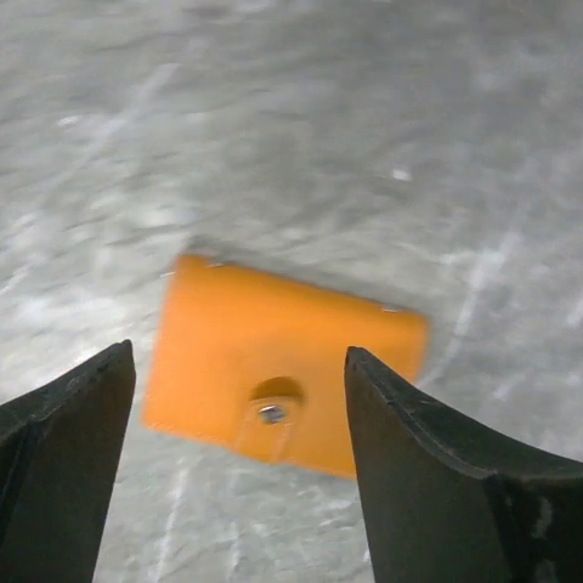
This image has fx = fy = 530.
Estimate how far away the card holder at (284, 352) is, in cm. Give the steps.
Real span ≈ 8.0 cm
Edges: (258, 461), (306, 285)
Span in the image = √((306 - 258)² + (461 - 285)²) = 182 px
Depth = focal length × real span / span in the image = 530 × 8.0 / 182 = 23.3 cm
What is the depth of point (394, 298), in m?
0.225
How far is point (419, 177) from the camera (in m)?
0.210
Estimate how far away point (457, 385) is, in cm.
23.5
